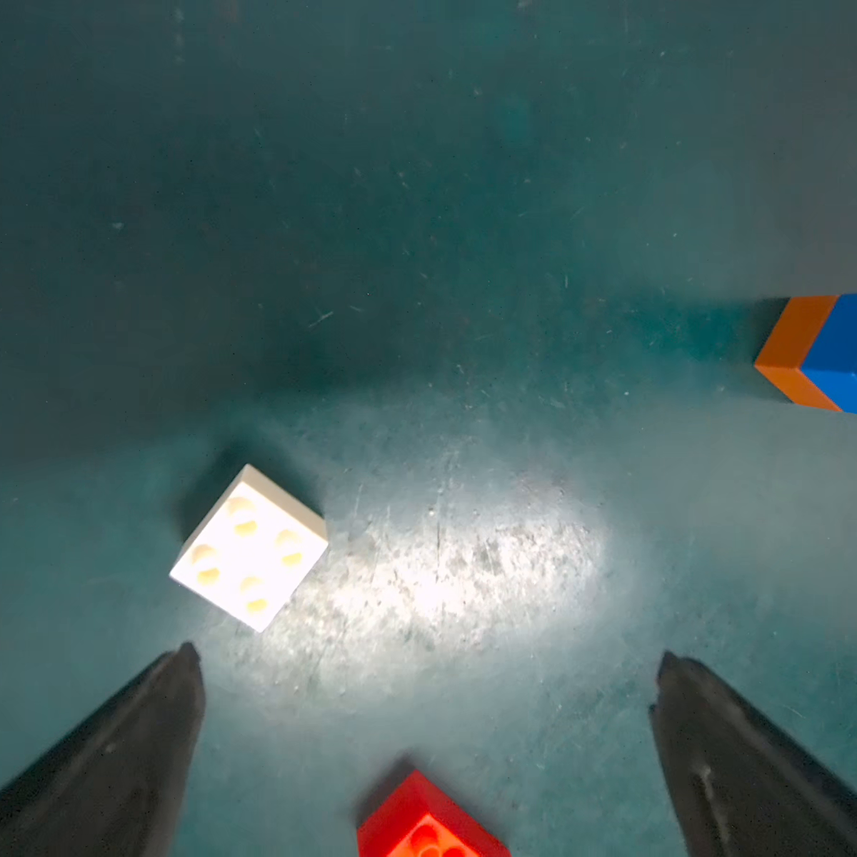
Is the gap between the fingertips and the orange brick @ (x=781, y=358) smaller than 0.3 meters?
yes
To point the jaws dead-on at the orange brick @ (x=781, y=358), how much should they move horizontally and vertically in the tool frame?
right by 0.135 meters / up by 0.024 meters
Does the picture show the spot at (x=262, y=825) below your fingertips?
yes
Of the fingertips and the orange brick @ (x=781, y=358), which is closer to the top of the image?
the orange brick @ (x=781, y=358)
